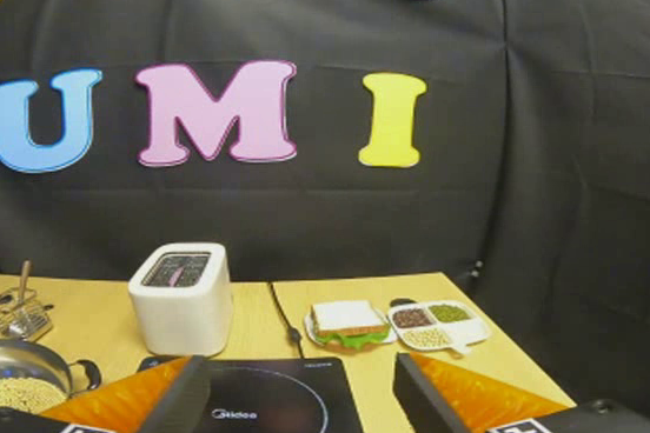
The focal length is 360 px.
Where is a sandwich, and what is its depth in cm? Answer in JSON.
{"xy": [351, 326], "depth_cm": 51.0}
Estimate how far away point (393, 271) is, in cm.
91.9
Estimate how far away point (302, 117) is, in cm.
73.2
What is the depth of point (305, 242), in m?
0.850
